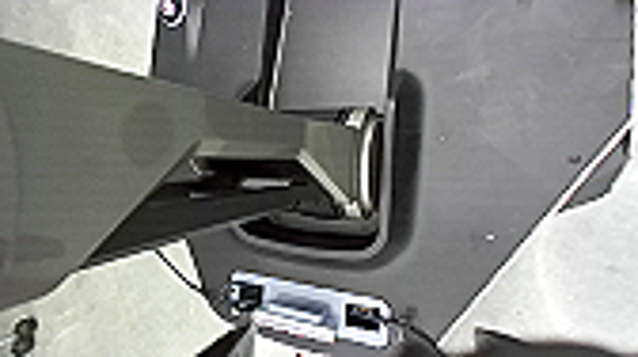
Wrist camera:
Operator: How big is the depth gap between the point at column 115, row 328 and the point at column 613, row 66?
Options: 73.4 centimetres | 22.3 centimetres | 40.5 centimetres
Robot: 73.4 centimetres
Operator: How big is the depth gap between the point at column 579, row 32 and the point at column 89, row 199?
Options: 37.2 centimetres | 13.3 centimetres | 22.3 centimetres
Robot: 22.3 centimetres
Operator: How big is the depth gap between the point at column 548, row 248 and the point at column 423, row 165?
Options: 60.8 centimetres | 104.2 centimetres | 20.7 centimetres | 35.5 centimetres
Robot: 20.7 centimetres
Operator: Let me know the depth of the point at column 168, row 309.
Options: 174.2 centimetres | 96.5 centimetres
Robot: 96.5 centimetres
